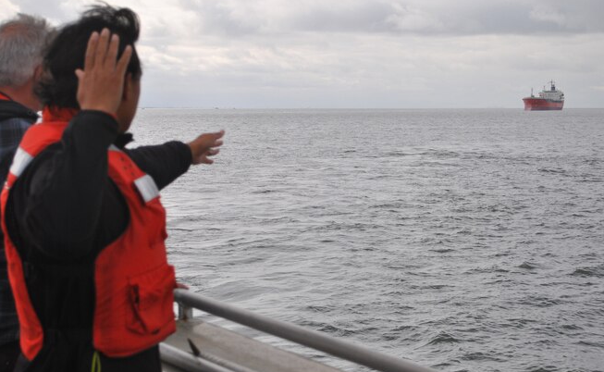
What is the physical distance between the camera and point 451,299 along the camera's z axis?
17.2 m

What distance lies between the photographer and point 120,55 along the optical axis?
1.77 meters

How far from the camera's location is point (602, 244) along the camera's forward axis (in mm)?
24114

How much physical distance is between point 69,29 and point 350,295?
15.5 meters

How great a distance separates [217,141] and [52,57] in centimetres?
68

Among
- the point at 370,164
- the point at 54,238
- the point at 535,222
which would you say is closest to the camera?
the point at 54,238

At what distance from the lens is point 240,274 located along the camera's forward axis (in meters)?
18.7

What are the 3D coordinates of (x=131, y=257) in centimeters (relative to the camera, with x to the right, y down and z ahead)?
(-38, 16, 173)

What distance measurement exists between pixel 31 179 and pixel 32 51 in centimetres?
96

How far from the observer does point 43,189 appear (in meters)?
1.53

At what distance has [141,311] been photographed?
178cm

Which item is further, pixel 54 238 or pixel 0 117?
pixel 0 117

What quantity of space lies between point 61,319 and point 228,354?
1156mm

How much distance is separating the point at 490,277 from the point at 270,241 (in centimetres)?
690

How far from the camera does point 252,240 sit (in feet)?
76.4

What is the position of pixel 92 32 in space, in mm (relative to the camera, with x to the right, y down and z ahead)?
(-492, -358, 1803)

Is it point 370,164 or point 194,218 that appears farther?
point 370,164

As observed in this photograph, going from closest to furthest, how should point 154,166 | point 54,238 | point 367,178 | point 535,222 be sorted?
point 54,238
point 154,166
point 535,222
point 367,178

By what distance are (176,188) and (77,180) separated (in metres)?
38.0

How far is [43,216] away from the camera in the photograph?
1537 millimetres

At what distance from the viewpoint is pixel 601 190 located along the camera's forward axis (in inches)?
1495

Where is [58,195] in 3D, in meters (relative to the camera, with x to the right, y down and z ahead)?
(-0.48, 0.02, 1.52)

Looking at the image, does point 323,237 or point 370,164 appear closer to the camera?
point 323,237
